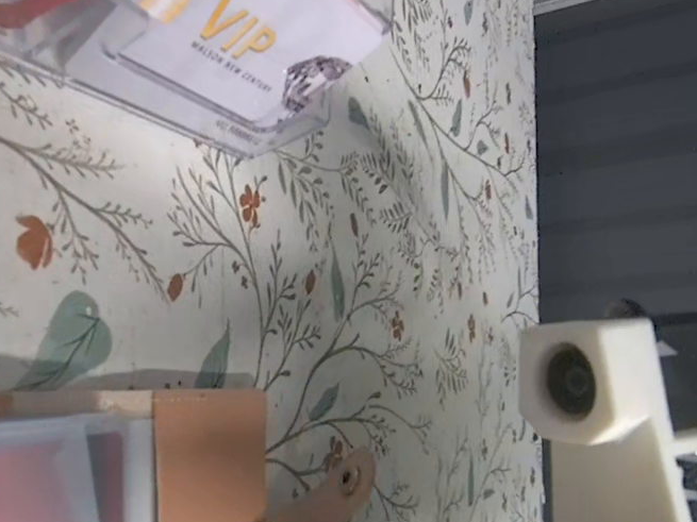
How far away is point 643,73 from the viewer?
0.738 metres

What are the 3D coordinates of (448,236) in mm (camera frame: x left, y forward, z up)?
(-57, 451, 11)

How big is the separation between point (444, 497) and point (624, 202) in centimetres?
41.0

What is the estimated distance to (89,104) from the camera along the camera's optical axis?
0.182 meters

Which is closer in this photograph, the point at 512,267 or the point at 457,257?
the point at 457,257

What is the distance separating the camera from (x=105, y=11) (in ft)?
0.517

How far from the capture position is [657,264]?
0.704m

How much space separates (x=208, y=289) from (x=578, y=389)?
11.3cm

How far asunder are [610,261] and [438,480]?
382 mm

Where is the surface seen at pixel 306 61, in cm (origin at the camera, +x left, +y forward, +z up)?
(1.4, 21.8, 5.4)

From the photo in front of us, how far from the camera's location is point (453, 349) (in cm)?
44.3

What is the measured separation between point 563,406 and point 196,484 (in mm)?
109

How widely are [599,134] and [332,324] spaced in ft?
1.717

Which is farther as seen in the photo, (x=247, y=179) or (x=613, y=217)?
(x=613, y=217)

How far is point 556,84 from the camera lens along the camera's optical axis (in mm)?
771

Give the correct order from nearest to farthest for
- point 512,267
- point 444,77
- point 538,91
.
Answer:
point 444,77
point 512,267
point 538,91

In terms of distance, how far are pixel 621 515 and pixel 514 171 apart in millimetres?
432

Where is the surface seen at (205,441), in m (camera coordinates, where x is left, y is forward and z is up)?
(0.042, 0.202, -0.050)

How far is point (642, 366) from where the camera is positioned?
20.5 centimetres

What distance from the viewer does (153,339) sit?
196 millimetres

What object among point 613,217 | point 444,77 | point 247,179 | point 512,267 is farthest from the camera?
point 613,217

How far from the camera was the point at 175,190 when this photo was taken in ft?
0.692

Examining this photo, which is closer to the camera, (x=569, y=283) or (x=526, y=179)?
(x=526, y=179)
